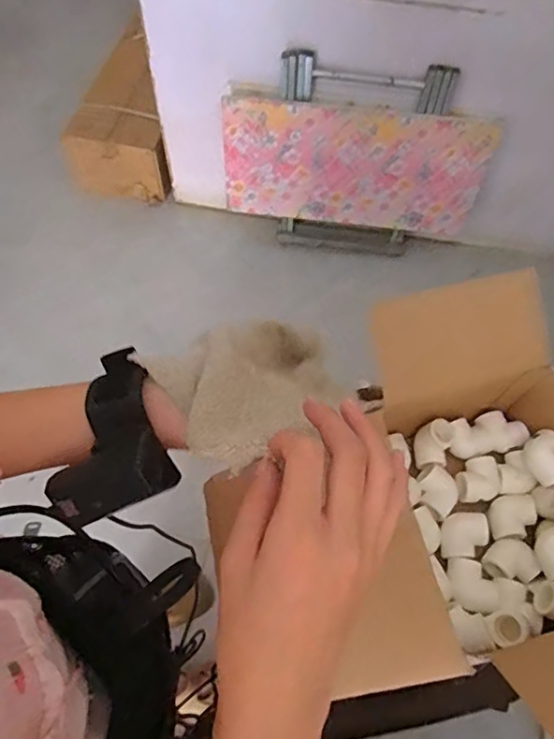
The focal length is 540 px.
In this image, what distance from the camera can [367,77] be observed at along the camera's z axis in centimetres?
120.4

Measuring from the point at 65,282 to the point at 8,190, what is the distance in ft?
1.12

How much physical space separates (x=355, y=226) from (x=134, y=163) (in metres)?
0.67

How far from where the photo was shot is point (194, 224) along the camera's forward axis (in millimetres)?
1652

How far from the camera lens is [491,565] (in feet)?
1.85

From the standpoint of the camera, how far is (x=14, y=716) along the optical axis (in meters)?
0.22

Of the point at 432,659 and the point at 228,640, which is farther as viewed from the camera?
the point at 432,659

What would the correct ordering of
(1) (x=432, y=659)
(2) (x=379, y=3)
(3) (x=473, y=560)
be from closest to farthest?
(1) (x=432, y=659) < (3) (x=473, y=560) < (2) (x=379, y=3)

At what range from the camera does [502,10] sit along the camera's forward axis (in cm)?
105.3

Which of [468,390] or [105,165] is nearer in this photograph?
[468,390]

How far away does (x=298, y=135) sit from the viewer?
4.339ft

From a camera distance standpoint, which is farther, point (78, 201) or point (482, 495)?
point (78, 201)

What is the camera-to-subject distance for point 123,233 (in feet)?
5.45

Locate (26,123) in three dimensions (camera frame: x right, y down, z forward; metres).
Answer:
(-0.948, -0.934, 2.048)

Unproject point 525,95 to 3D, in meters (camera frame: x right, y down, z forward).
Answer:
(0.540, -0.595, 1.175)

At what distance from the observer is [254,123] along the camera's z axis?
1311 millimetres

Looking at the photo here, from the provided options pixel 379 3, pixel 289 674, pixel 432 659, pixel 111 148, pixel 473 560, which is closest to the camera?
pixel 289 674

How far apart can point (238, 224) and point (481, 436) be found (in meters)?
1.19

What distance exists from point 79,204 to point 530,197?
1.29m

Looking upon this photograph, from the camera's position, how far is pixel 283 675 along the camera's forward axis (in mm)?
211

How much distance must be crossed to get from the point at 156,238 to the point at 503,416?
128.4 centimetres

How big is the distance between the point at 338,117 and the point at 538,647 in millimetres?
1177

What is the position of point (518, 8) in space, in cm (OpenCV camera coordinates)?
(46.9, -69.9, 104.8)
